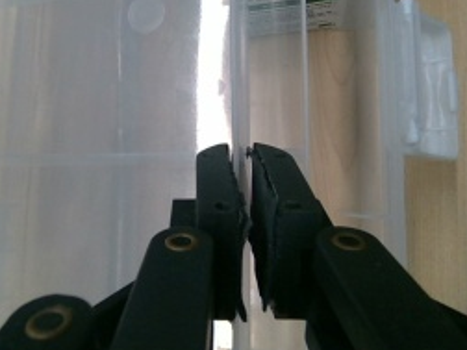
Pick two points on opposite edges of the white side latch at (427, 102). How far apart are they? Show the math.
Actual size ≈ 6.7 cm
Opposite edges: (426, 15), (429, 156)
Apparent size = √((429 − 426)² + (156 − 15)²) = 141 px
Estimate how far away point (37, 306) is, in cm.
6.0
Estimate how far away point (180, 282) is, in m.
0.06
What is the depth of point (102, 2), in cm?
22.4
